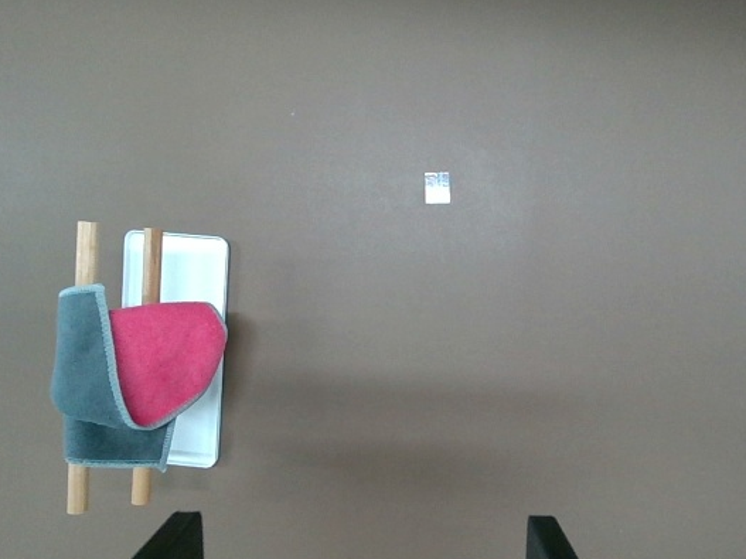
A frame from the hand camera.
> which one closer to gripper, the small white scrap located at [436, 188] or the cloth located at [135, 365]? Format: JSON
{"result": "cloth"}
